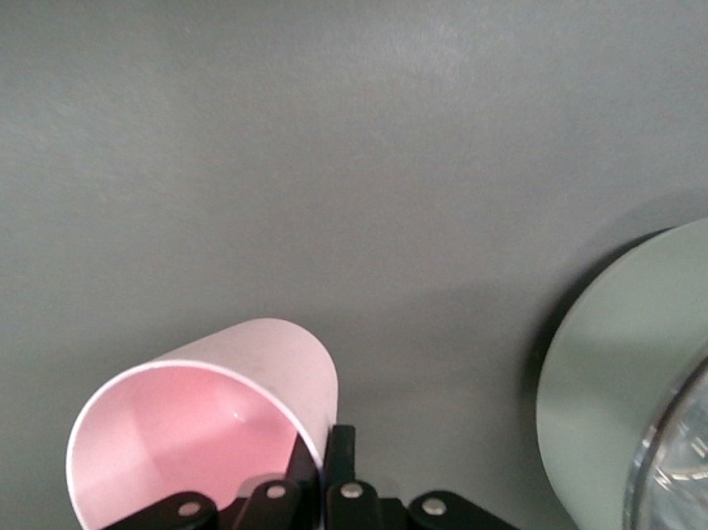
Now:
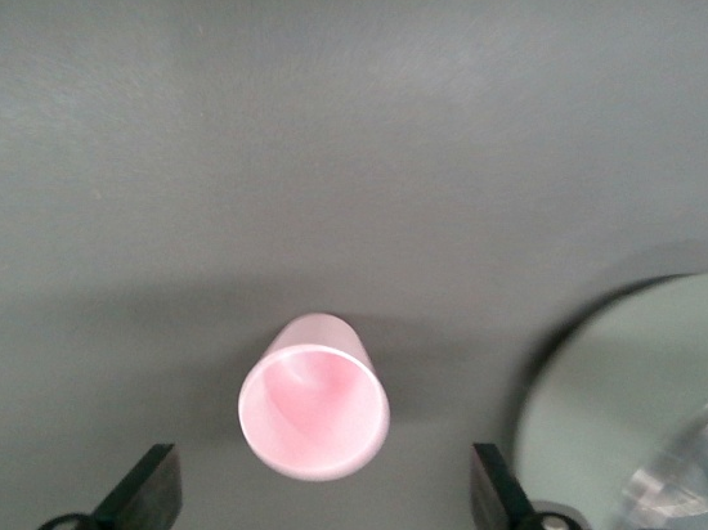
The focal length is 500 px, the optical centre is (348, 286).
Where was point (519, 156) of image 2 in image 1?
[507, 121]
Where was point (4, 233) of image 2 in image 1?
[18, 242]
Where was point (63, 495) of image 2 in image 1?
hidden
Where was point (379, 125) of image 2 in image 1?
[365, 104]
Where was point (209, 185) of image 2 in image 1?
[207, 179]
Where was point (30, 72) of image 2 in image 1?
[32, 87]
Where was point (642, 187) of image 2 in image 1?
[636, 140]
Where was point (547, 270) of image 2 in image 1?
[548, 233]
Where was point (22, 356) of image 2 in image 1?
[42, 362]
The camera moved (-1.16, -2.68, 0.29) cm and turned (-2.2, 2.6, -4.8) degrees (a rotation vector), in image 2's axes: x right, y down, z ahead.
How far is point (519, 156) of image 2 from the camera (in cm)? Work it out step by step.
In image 1: (507, 121)
Lens distortion: small
Corrected for the turn = (507, 121) rotated by (2.2, -2.6, 4.8) degrees = (498, 115)
Disparity in y = 115 − 156 = -41 px
Pixels from centre = 115 − 286 = -171 px
Depth = (focal length × move down − pixels from centre × move ahead) / disparity = (500 × (-2.68) − (-171) × 0.29) / (-41) = (-1340 − (-49.59)) / (-41) = -1290.41 / (-41) = 31.5 cm
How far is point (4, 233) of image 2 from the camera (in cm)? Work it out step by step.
In image 1: (18, 242)
Lens distortion: small
Corrected for the turn = (18, 242) rotated by (2.2, -2.6, 4.8) degrees = (-12, 191)
Disparity in y = 191 − 233 = -42 px
Pixels from centre = 191 − 286 = -95 px
Depth = (focal length × move down − pixels from centre × move ahead) / disparity = (500 × (-2.68) − (-95) × 0.29) / (-42) = (-1340 − (-27.55)) / (-42) = -1312.45 / (-42) = 31.2 cm
